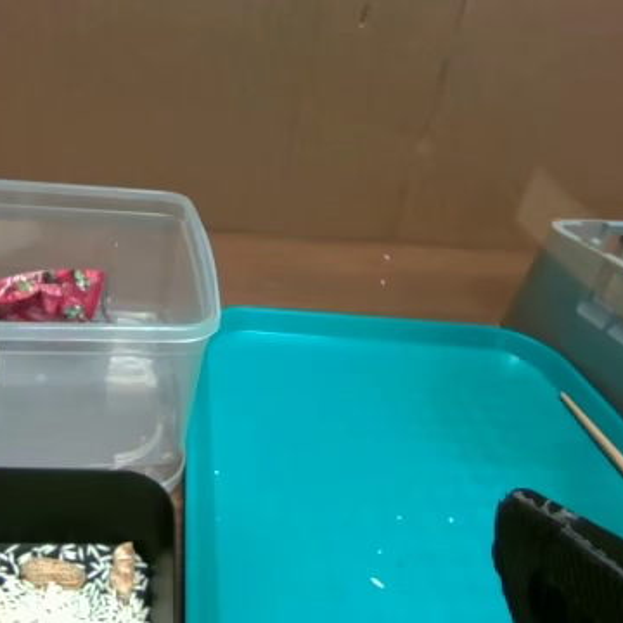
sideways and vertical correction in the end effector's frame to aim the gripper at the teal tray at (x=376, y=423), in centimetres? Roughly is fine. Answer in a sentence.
The in-plane displacement from the gripper axis to the teal tray at (x=376, y=423) amounts to 10 cm to the right and 16 cm down.
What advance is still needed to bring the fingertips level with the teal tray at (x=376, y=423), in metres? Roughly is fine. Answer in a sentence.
Only counting the approach direction, the teal tray at (x=376, y=423) is forward of the fingertip plane by 0.23 m.
